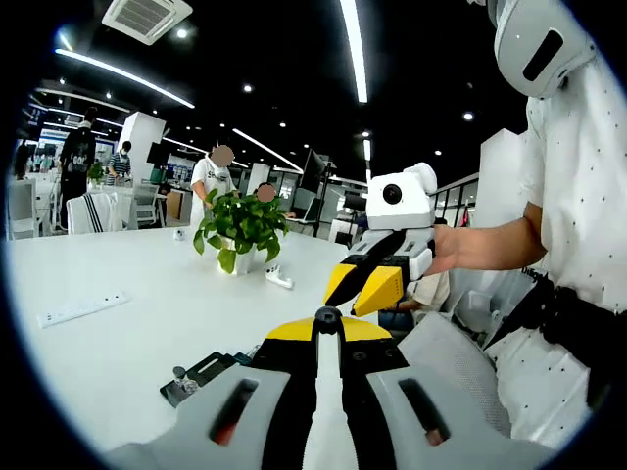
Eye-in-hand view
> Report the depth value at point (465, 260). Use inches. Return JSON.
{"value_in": 10.1}
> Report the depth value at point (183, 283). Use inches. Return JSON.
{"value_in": 19.6}
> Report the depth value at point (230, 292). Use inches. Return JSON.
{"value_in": 21.6}
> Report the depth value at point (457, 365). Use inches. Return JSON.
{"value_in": 7.7}
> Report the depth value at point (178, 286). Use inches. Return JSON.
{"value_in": 18.6}
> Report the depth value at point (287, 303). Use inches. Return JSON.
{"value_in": 23.1}
